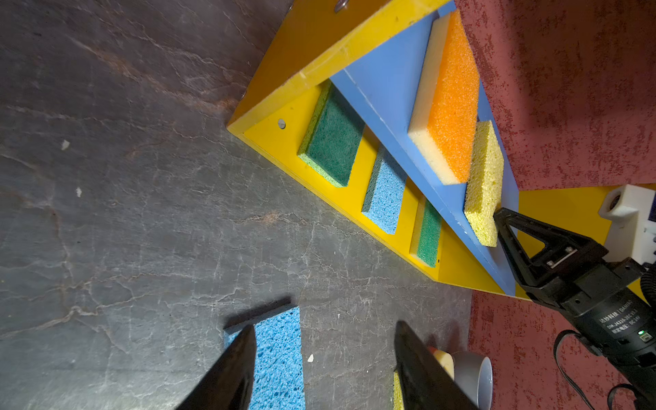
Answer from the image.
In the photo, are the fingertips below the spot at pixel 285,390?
No.
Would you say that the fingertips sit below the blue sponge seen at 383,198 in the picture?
Yes.
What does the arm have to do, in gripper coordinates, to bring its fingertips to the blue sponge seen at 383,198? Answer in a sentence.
The hand-frame displacement from the fingertips to the blue sponge seen at 383,198 is 9.2 cm to the right, 6.3 cm down and 25.4 cm forward.
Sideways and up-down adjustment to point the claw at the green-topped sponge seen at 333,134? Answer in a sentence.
To center the green-topped sponge seen at 333,134 on the tool axis, the gripper moves 1.3 cm to the right and 3.3 cm up.
